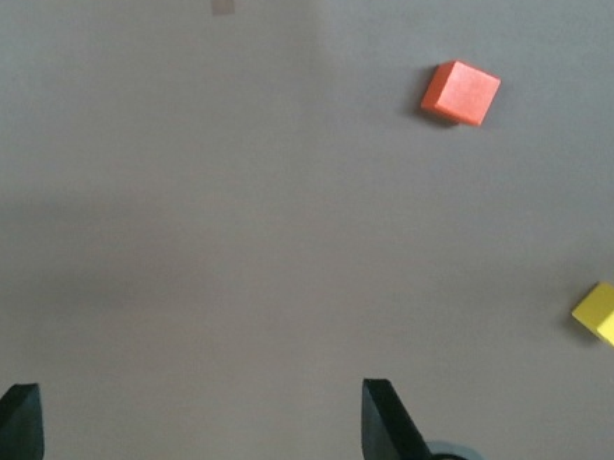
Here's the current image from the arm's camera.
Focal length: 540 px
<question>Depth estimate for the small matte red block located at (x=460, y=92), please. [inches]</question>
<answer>Maybe 20.6 inches.</answer>
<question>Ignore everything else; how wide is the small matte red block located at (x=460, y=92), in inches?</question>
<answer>Approximately 2.3 inches.</answer>
